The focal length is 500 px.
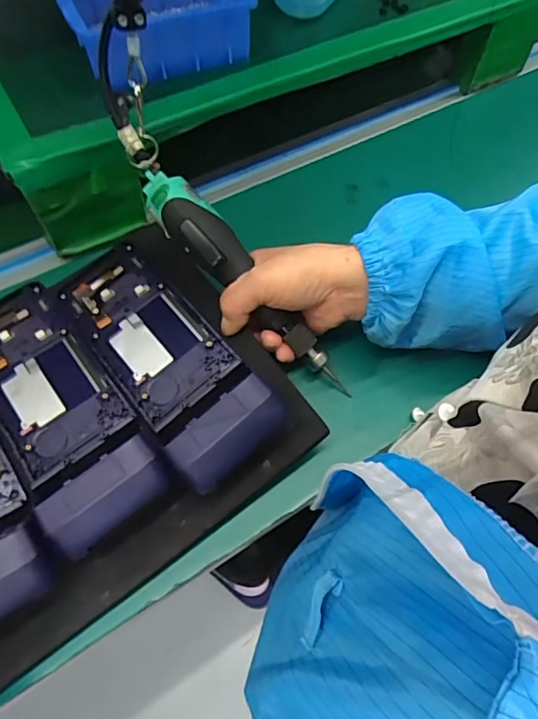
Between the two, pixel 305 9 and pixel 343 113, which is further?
pixel 343 113

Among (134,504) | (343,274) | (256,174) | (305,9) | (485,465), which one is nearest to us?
(485,465)

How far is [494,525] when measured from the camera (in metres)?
0.169

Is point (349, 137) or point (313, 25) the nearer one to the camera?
point (313, 25)

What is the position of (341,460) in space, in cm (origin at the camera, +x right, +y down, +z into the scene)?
(6.0, 8.3, 41.4)

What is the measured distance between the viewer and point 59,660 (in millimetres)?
334

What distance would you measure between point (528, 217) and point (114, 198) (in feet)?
1.109

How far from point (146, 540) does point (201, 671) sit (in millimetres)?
810

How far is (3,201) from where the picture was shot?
0.503 m

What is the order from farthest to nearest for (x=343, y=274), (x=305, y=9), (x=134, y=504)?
(x=305, y=9)
(x=343, y=274)
(x=134, y=504)

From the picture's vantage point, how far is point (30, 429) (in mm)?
385

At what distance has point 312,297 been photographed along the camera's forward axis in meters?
0.371

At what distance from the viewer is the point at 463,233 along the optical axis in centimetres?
34.8

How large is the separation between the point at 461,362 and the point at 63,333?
33.1cm

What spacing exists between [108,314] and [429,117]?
444 mm

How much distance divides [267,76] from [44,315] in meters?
0.279

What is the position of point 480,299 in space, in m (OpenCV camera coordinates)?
(0.156, -0.044, 0.360)

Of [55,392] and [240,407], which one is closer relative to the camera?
[240,407]

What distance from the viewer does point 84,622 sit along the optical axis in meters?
0.337

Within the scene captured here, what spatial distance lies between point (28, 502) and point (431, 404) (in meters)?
0.310

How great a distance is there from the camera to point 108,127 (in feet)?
1.350

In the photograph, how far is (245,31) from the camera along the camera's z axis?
1.508 ft

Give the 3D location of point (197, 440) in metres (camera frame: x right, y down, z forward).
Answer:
(-0.044, 0.051, 0.325)
